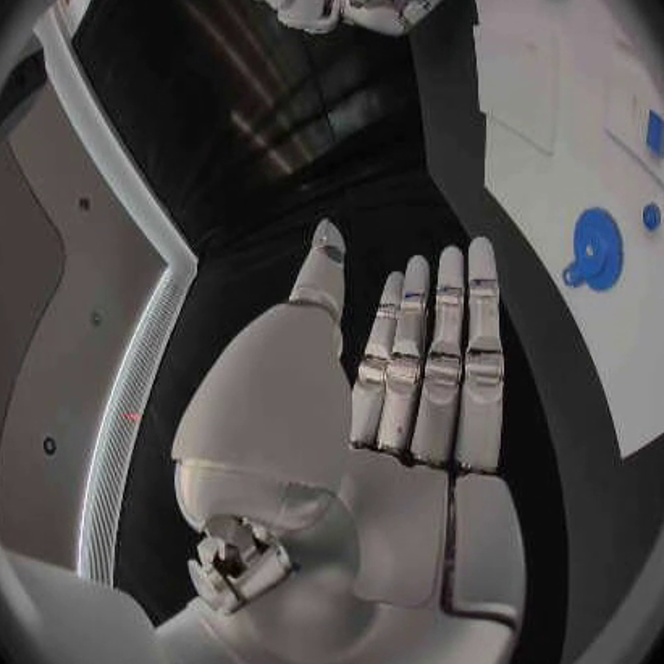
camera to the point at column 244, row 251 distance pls From the lens, the point at column 244, row 251 is about 49.3 inches away.
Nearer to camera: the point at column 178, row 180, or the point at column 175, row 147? Weighing the point at column 178, row 180 against the point at column 175, row 147 for camera distance, the nearer is the point at column 175, row 147.
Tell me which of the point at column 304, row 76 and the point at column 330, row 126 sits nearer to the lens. Looking at the point at column 304, row 76 and the point at column 330, row 126, what sits nearer the lens is the point at column 304, row 76.
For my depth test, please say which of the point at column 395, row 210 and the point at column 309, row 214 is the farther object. Measured from the camera, the farther of the point at column 395, row 210 and the point at column 309, row 214 is the point at column 309, row 214.
